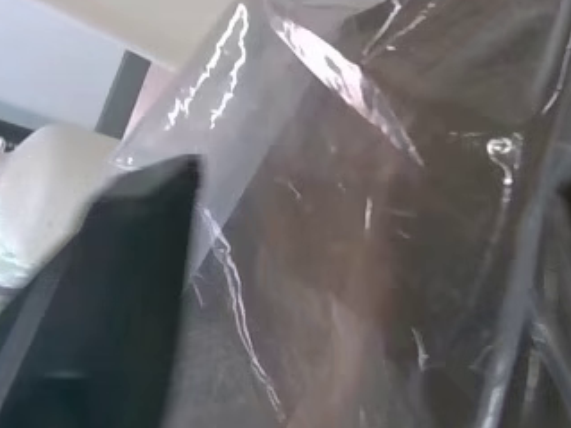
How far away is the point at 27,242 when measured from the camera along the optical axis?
304 mm

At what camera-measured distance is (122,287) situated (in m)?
0.074

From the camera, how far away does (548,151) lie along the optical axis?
98 mm

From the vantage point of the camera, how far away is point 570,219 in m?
0.092

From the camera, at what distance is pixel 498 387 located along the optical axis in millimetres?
99

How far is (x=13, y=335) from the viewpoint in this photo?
7.2 centimetres

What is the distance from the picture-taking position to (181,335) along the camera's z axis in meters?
0.094

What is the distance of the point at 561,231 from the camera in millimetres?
93

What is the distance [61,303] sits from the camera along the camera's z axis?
7.4 cm
